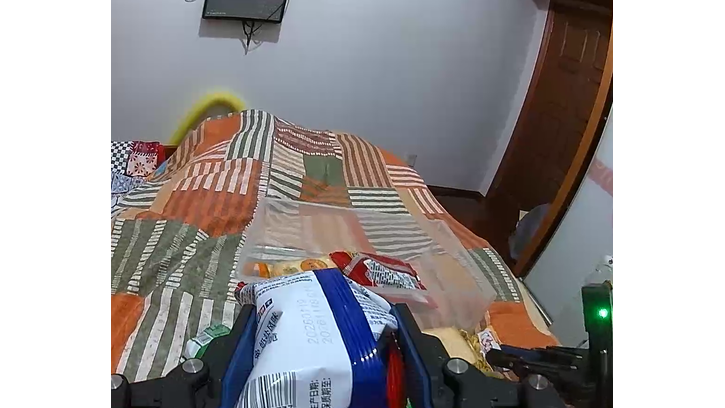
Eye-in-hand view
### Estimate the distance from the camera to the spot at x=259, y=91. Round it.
138 cm

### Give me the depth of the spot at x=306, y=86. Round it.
147 cm

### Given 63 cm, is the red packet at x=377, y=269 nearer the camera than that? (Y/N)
Y

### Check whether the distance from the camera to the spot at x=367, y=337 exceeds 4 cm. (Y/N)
Y

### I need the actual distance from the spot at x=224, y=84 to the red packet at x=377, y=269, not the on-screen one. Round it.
140 cm

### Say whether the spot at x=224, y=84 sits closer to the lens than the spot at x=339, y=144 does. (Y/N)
N

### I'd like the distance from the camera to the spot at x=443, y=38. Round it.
157 cm

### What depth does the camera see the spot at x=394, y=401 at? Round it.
8 cm

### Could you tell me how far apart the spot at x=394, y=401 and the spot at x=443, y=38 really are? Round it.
194 cm

